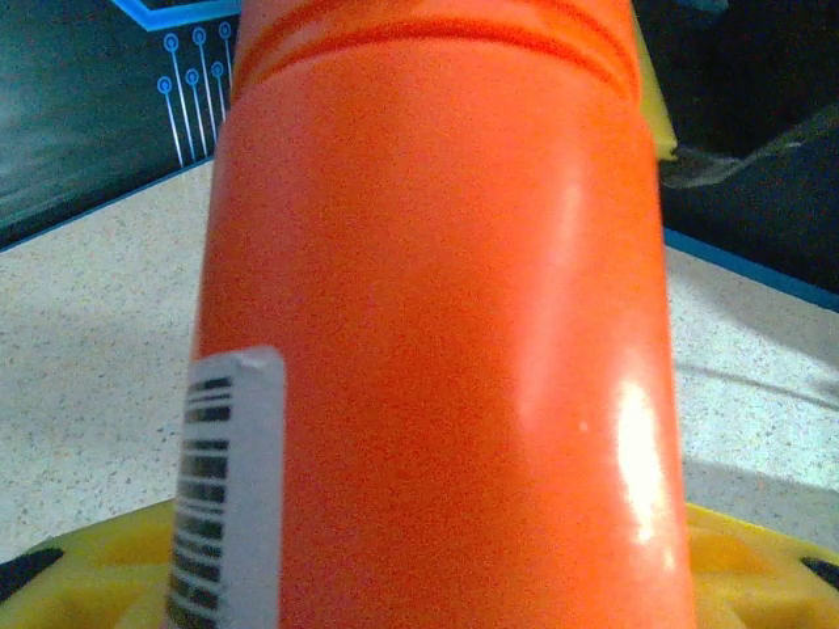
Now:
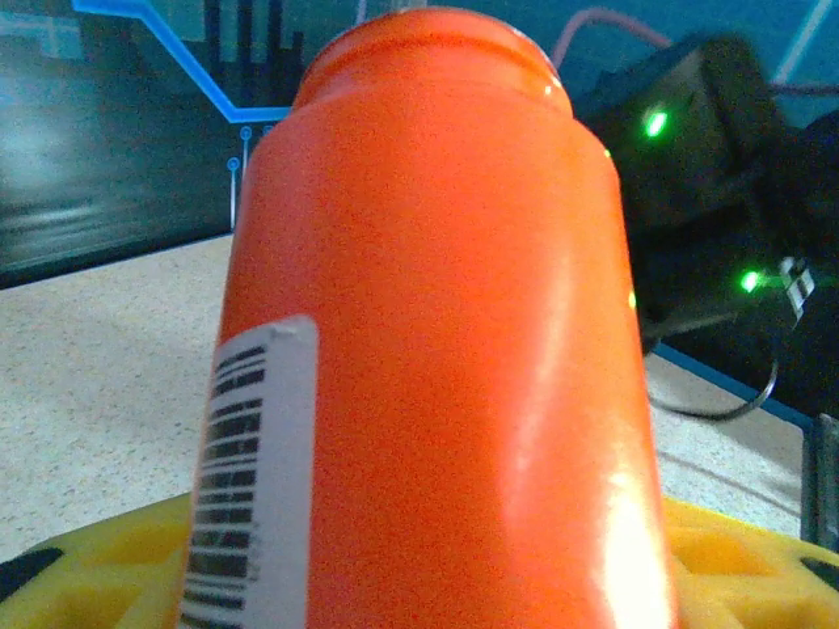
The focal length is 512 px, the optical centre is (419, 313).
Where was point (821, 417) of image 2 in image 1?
out of view
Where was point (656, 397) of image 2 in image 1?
[686, 304]
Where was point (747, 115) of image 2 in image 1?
out of view
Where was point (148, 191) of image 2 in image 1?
[65, 137]
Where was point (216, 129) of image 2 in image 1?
[133, 41]
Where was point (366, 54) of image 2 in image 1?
moved
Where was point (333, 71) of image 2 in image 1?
moved
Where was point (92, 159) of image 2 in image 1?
out of view
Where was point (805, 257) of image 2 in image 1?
out of view
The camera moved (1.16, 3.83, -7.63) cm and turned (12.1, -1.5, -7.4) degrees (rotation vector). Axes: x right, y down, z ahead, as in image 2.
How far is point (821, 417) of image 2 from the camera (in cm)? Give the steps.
Match in image 1: out of view, so can't triangulate
Depth ~ 61.8 cm
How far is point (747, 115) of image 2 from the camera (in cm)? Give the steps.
Match in image 1: out of view, so can't triangulate
Depth ~ 19.7 cm
